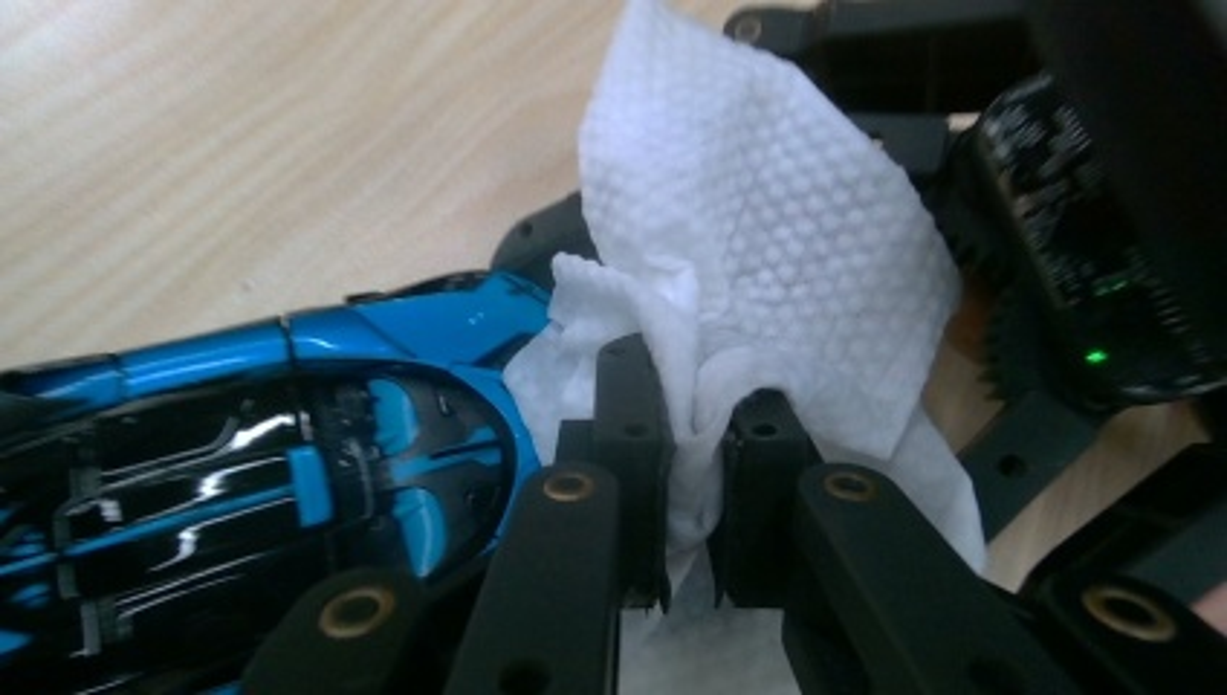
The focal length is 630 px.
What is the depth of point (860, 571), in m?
0.06
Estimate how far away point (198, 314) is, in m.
0.13
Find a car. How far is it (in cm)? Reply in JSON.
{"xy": [244, 458], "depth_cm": 9.2}
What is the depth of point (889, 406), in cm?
9.6
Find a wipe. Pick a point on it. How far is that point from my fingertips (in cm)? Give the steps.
Where the fingertips would meet: at (667, 389), depth ≈ 11.4 cm
Wipe: at (777, 273), depth ≈ 9.7 cm
Forward = object depth - fingertip depth = 9.7 - 11.4 = -1.7 cm
Right of the fingertips ≈ 1.6 cm
Down from the fingertips ≈ -1.9 cm
Straight-line distance = sqrt(forward^2 + right^2 + down^2) = sqrt((-1.7)^2 + 1.6^2 + (-1.9)^2) = 3.0 cm
